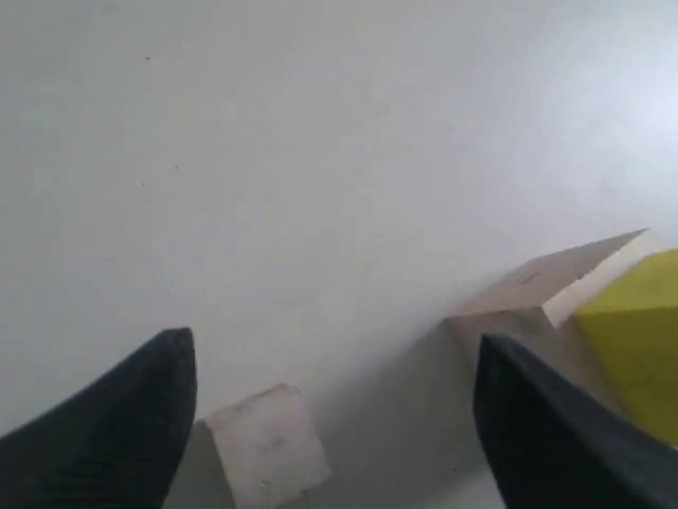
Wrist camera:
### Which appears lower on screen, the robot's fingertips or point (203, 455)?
point (203, 455)

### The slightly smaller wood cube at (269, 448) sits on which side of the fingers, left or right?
left

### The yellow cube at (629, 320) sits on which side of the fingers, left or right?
right

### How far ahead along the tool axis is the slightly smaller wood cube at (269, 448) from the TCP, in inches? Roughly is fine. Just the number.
3

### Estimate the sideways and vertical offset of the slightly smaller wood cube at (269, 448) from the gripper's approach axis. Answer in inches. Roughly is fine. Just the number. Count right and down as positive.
(-1, 3)

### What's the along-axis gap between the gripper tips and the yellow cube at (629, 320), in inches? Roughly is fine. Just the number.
3

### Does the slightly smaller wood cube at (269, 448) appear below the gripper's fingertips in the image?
yes

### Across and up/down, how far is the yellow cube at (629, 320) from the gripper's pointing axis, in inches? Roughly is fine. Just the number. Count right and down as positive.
(4, 1)

